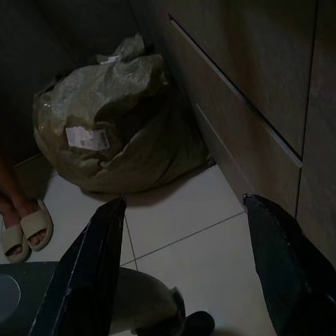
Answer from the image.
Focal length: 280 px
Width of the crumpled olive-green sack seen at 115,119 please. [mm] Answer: Around 494 millimetres, I'd say.
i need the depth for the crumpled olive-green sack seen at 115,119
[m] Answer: Roughly 0.814 metres from the viewpoint.
